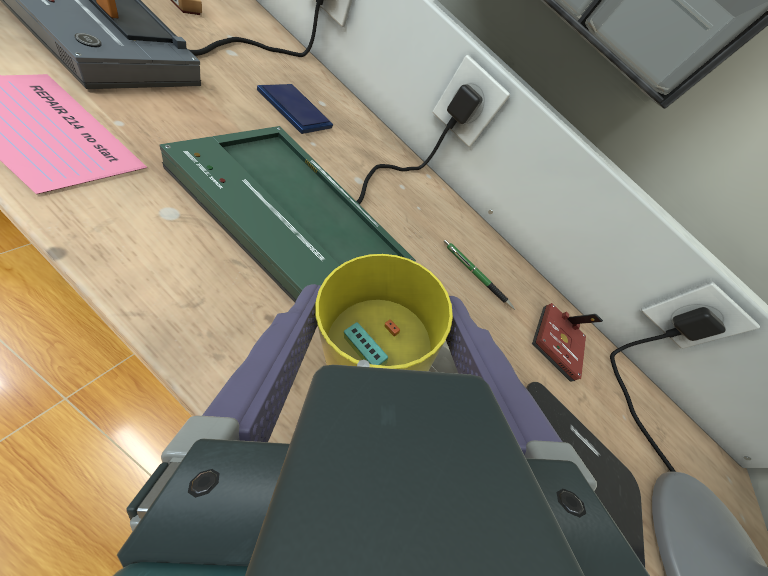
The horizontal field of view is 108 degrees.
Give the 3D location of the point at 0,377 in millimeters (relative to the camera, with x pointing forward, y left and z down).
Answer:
(733, 1011, 236)

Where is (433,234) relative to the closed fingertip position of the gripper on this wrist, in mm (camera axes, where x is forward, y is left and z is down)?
(241, -74, -88)

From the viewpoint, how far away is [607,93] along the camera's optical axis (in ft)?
1.421

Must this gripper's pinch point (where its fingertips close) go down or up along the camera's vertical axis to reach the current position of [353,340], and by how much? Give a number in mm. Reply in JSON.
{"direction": "down", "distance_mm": 22}

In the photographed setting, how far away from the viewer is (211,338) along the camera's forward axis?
0.211m

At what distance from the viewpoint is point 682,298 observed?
1.282 ft

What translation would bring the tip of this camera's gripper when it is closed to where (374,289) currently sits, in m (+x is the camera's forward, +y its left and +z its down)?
(0.014, 0.005, -0.008)

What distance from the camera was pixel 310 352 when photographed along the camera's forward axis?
24.0 cm

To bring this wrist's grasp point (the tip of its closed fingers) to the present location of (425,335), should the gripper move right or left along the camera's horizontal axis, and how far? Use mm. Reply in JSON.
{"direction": "right", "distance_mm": 27}

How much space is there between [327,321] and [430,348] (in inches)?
2.58

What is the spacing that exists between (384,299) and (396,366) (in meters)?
0.077

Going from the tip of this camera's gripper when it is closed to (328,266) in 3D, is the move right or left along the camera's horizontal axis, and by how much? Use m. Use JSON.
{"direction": "left", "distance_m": 0.051}

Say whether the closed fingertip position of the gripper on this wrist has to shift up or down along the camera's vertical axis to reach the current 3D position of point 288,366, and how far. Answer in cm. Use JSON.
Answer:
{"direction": "down", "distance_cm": 2.0}

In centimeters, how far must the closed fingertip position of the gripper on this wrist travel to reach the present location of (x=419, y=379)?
12.1

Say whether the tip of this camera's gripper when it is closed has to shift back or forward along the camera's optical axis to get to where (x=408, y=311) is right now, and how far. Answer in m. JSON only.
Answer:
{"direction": "forward", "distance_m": 0.020}

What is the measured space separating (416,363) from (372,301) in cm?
7.8

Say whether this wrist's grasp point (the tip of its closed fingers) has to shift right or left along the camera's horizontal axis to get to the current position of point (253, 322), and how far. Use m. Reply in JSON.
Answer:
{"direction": "left", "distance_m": 0.108}

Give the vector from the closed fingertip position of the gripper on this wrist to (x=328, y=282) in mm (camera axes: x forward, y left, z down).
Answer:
(-22, 28, -12)

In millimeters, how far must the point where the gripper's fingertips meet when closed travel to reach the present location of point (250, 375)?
92

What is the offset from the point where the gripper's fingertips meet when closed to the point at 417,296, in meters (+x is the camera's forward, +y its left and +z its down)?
(0.005, -0.022, -0.004)
